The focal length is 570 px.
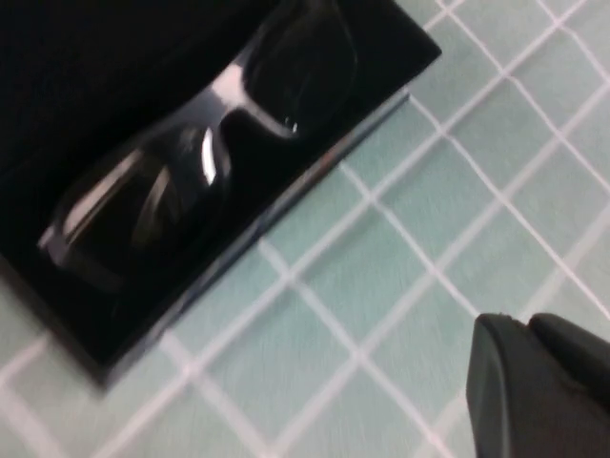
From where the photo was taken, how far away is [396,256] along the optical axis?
0.232m

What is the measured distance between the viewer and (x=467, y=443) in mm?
222

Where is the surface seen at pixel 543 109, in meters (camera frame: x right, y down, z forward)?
(0.111, -0.058, 0.266)

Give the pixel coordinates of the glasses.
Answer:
(205, 143)

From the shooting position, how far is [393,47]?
0.731 ft

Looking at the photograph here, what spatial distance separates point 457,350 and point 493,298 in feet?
0.092

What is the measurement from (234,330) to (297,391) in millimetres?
32

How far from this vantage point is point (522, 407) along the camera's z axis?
79mm

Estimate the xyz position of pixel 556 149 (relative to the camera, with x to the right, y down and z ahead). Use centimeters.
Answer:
(11.5, -3.9, 26.2)

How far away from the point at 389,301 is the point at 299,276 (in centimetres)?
3.7

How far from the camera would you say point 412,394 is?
21.9 cm

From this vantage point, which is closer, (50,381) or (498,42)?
(50,381)

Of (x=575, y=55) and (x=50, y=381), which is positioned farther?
(x=575, y=55)

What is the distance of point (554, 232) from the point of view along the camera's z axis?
9.88 inches

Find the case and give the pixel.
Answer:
(287, 204)

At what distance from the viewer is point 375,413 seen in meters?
0.214

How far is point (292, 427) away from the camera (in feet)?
0.676
